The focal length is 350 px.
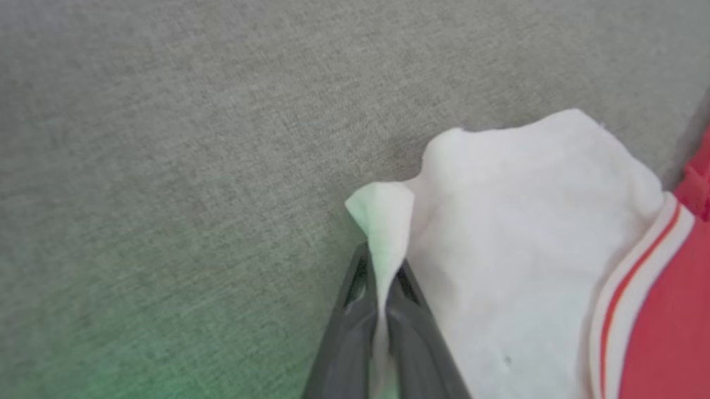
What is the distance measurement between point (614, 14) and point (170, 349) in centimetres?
27.8

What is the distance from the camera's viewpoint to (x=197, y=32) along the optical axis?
13.4cm

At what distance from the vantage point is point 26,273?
0.328ft

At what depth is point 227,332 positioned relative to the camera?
0.345 ft

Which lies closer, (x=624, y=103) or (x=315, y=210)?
(x=315, y=210)

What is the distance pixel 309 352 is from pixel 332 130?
0.251 feet

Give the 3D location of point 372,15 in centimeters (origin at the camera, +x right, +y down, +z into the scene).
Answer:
(0.8, -8.2, 15.4)

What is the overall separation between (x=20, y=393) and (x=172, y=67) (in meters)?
0.107

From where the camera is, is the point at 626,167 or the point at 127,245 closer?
the point at 127,245

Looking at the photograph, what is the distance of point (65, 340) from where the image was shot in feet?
0.319

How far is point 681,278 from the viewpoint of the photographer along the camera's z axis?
0.482 feet

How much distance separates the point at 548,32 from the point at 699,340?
16.7 centimetres

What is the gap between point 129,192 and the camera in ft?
0.366

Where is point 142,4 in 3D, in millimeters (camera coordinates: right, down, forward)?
(-79, -73, 132)

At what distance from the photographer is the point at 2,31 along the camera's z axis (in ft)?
0.388

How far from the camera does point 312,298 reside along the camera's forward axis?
11.2 cm

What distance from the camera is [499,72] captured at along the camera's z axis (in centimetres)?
15.8

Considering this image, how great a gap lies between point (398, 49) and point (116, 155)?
113mm

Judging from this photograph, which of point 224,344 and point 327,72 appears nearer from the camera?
point 224,344

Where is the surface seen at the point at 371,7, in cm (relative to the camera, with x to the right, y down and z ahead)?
(0.7, -8.7, 15.5)

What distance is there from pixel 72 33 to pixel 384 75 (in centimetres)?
11.2
